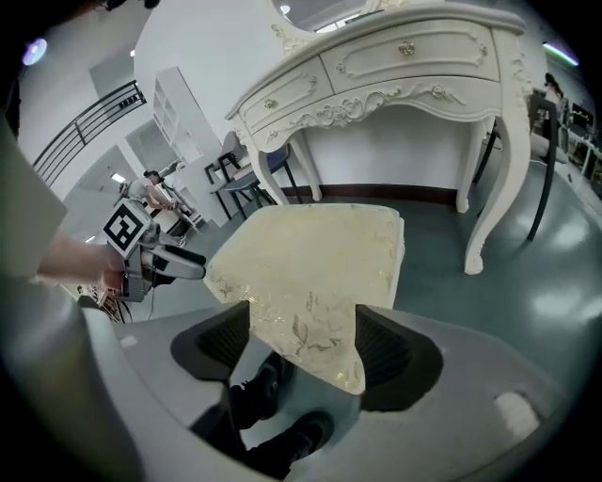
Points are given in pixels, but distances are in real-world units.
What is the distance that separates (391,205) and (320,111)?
0.690 metres

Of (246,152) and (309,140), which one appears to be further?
(246,152)

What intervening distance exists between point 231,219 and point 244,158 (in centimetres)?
71.8

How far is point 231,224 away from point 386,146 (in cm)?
152.7

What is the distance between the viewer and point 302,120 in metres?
0.364

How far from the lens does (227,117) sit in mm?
464

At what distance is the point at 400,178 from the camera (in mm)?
687

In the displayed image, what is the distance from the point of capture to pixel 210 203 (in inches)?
54.53

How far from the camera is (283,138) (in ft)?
1.454

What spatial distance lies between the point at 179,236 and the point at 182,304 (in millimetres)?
1573

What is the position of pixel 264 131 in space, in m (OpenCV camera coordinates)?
(-0.138, -0.394, 0.443)

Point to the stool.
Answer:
(310, 254)

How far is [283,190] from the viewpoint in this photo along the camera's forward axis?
135.3 centimetres

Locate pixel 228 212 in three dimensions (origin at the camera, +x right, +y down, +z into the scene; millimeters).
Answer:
(-855, -304, 1521)

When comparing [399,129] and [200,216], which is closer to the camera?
[399,129]

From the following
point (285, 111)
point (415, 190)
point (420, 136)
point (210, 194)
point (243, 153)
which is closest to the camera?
point (285, 111)

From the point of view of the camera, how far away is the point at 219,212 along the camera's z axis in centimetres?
148.8

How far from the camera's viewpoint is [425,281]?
487 millimetres
